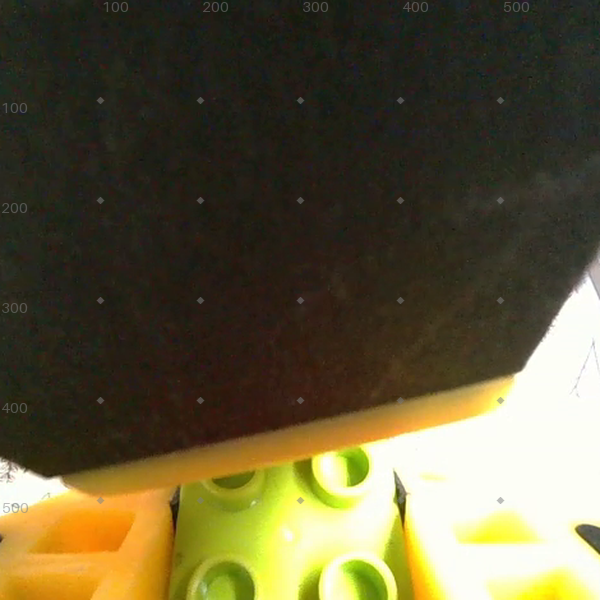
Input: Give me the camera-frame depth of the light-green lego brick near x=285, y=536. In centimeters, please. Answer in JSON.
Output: {"value_cm": 6.6}
